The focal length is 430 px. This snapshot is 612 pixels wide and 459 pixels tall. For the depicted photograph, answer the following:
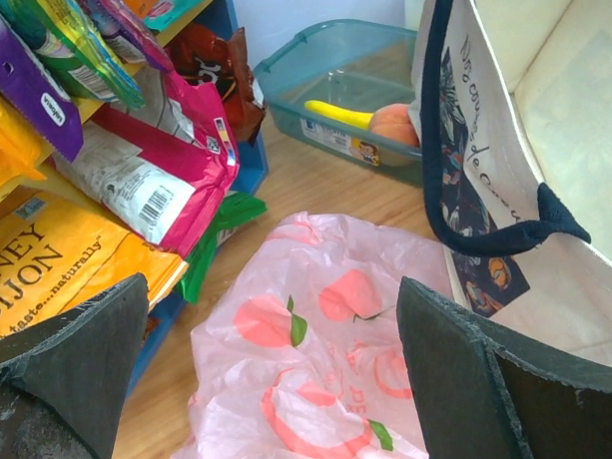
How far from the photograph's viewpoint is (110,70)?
27.7cm

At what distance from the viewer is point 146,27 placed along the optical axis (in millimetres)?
314

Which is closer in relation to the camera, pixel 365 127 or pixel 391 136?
pixel 391 136

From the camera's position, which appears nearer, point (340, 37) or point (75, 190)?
point (75, 190)

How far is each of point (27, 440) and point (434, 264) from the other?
0.419m

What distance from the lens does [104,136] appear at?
42.6 centimetres

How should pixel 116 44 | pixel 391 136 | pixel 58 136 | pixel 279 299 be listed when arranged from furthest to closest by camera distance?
pixel 391 136 → pixel 279 299 → pixel 116 44 → pixel 58 136

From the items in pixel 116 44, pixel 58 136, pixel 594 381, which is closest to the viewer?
pixel 594 381

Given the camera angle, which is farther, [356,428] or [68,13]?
[356,428]

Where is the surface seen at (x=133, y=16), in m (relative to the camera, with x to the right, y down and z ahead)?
(-0.122, -0.151, 0.296)

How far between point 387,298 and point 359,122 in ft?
0.964

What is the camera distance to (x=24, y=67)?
23.4 cm

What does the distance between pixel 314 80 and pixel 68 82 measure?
21.30 inches

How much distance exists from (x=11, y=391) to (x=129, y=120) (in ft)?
1.373

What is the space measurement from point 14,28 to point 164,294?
19.2 cm

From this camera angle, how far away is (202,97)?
33.4 cm

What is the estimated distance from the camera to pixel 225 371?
12.61 inches

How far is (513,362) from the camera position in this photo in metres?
0.081

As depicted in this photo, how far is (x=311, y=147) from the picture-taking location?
65.9 cm

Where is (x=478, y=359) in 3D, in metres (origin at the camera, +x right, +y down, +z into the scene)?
(0.036, 0.027, 0.092)

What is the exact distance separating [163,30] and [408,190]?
0.365m

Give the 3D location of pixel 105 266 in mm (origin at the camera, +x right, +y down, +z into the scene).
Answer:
(-156, 29, 324)

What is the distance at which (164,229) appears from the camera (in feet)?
1.209
